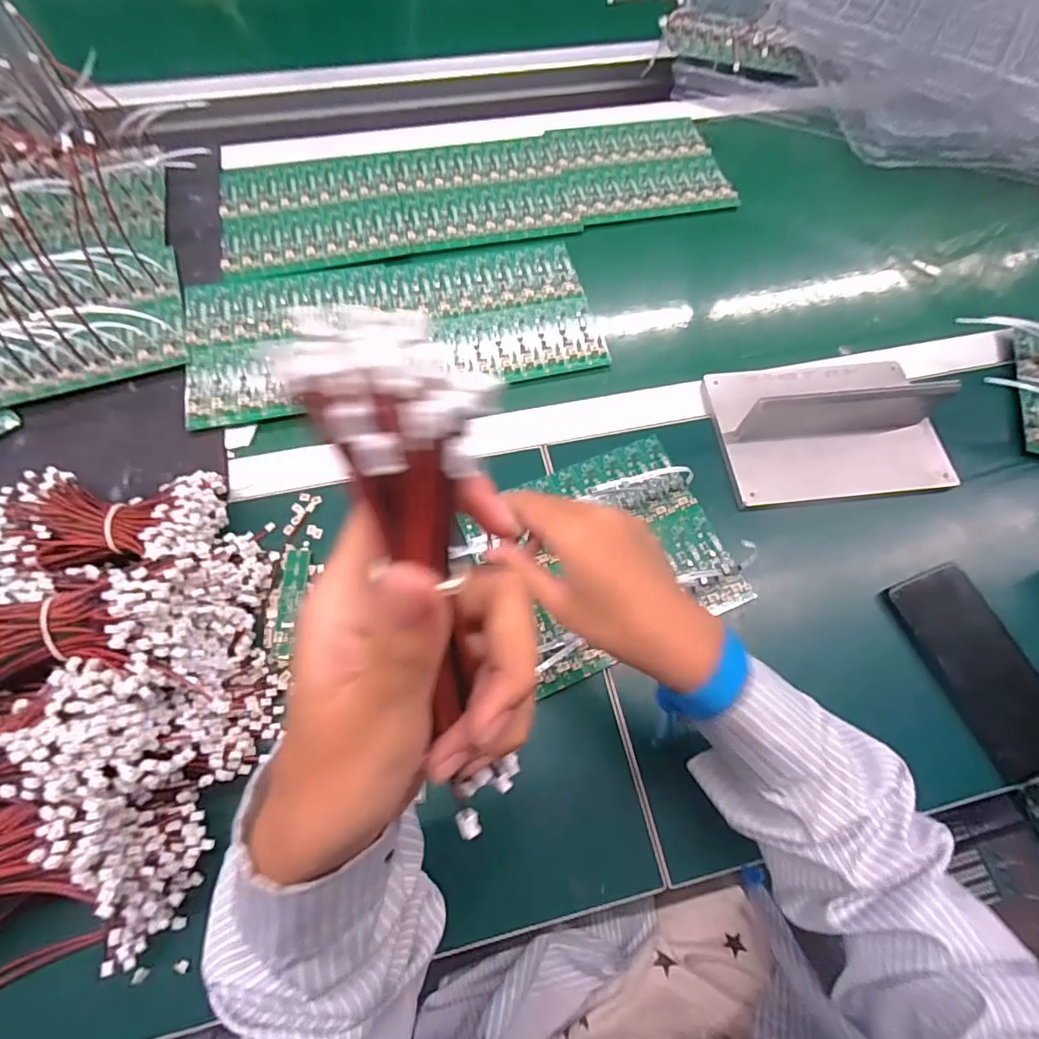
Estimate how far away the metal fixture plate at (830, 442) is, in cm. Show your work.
Edge pixels: (705, 407), (960, 384)
Actual size ≈ 22.8 cm
Size in the image = √((960 − 705)² + (407 − 384)²) = 256 px
Focal length ≈ 530 px
Depth = focal length × actual size / size in the image = 530 × 22.8 / 256 = 47.2 cm
